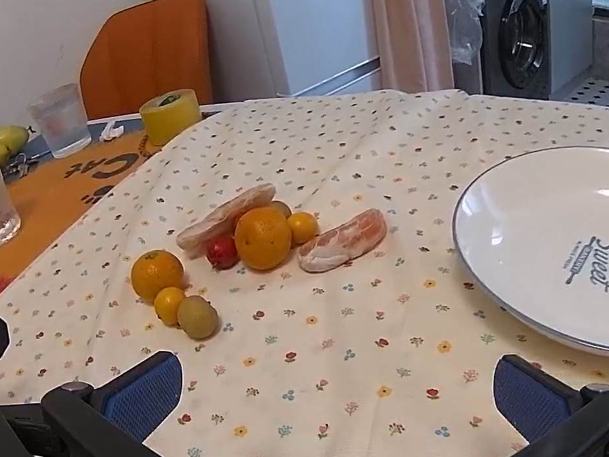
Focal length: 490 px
(1) What's the minimum gripper opening that fits around the orange at [261, 235]? A rough figure will do.
Solution: About 4 cm.
(2) Which one is closer up, the yellow tape roll or the small yellow fruit at [166, 303]?
Solution: The small yellow fruit.
(3) How far away from the viewer does the orange at [261, 235] sit? A rough figure will do.
Solution: About 34 cm.
(4) Let me check the distance from the yellow tape roll at [170, 114] to the orange at [261, 235]. A rough figure will do.
Solution: About 35 cm.
